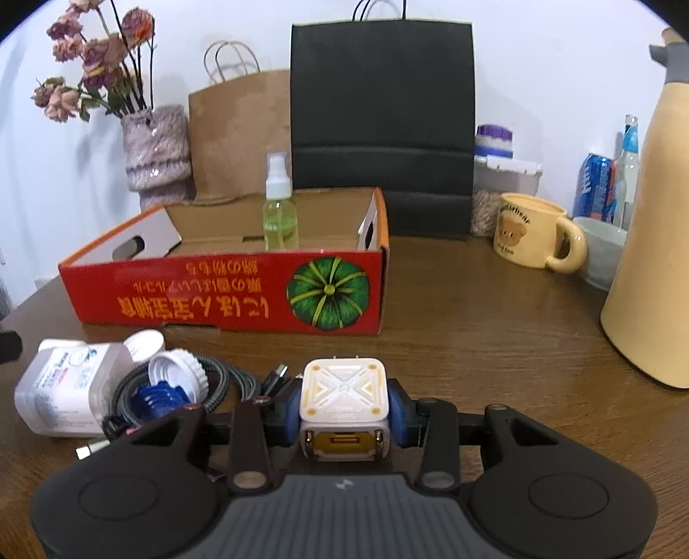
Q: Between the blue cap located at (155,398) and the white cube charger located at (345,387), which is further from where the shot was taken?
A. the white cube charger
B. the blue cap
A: B
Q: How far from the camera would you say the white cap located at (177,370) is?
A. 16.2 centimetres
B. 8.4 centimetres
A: A
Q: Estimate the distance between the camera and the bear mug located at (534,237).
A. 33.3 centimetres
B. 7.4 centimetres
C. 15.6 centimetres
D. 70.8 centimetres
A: A
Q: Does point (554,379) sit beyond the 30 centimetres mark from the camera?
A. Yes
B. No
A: B
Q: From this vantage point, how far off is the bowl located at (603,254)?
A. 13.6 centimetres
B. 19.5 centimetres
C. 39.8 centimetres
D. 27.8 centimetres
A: D
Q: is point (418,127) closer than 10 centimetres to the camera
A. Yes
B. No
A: B
